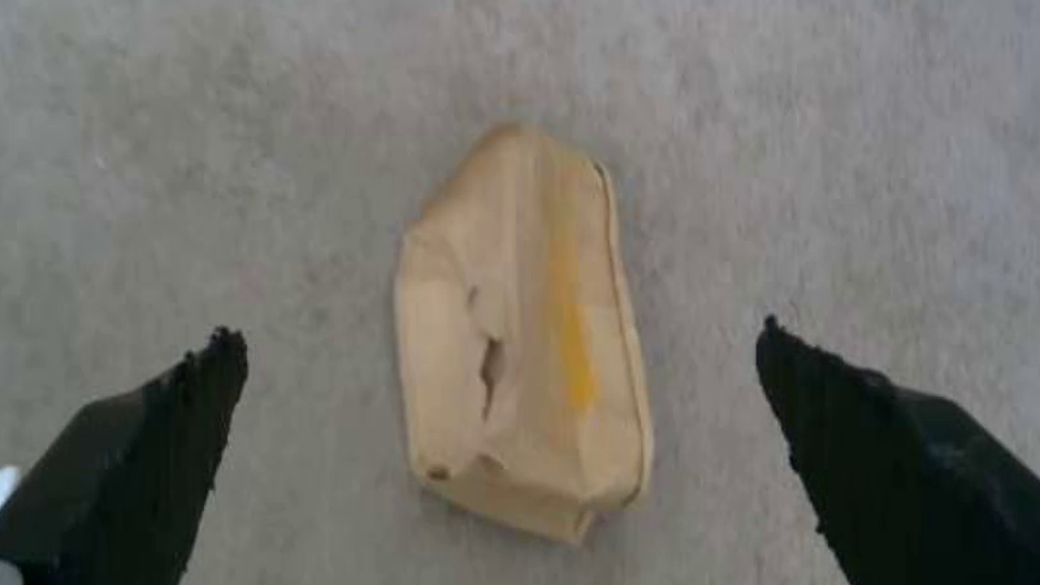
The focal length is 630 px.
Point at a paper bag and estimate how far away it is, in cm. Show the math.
Position in the image: (525, 328)
Edge pixels: (397, 350), (634, 324)
Apparent size = sqrt((634 - 397)^2 + (350 - 324)^2) = 238 px
True size ≈ 12.6 cm
Depth = focal length * true size / apparent size = 630 * 12.6 / 238 = 33.4 cm
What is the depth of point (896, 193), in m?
0.45
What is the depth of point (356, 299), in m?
0.36
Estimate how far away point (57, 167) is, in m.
0.35
